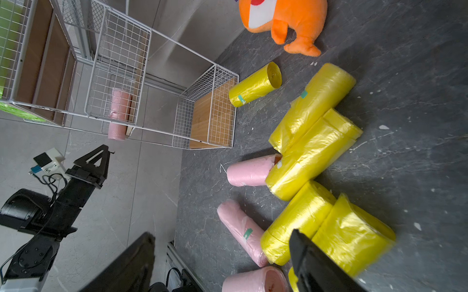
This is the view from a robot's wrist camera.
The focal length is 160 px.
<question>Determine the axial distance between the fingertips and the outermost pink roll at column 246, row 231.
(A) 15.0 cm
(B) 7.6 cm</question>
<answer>A</answer>
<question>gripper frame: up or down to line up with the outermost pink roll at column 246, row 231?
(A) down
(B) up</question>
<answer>A</answer>
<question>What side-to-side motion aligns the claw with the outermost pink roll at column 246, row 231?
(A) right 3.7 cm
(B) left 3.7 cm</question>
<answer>A</answer>
